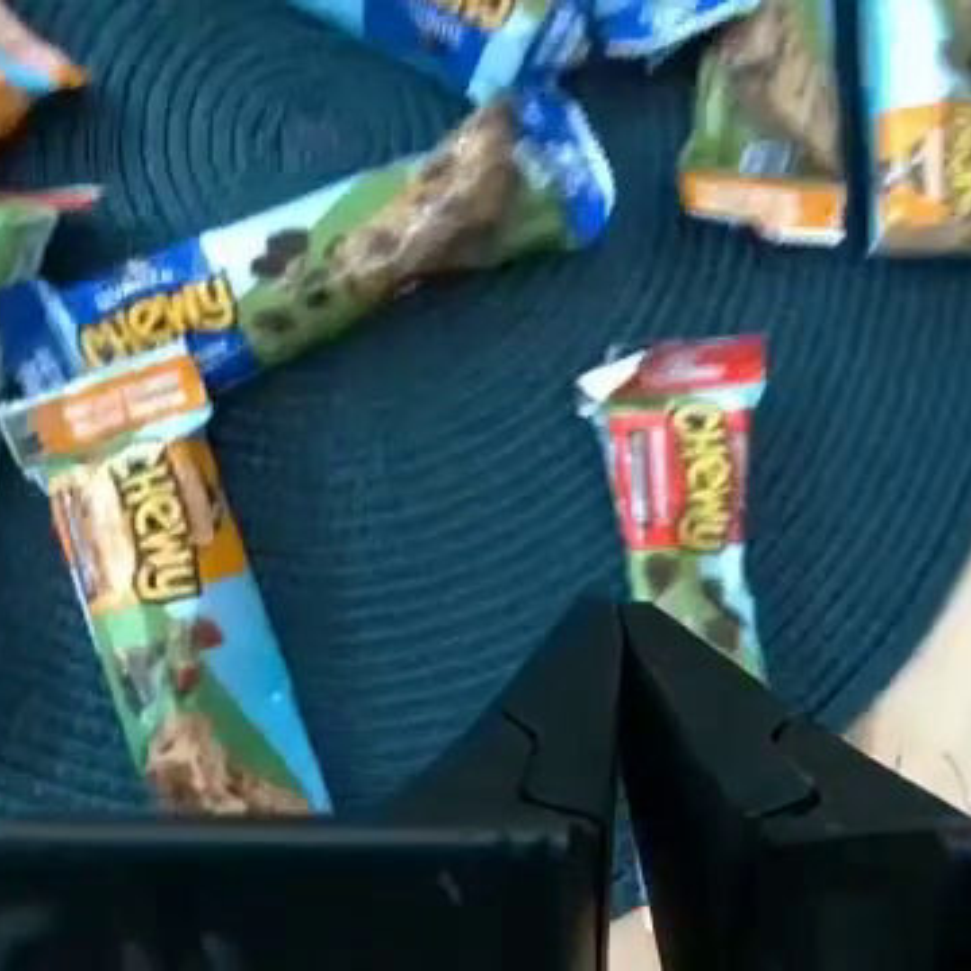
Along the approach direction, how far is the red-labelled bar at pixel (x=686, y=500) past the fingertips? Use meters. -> 0.09 meters.
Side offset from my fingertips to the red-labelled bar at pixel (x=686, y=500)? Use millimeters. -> Right: 20 millimeters.
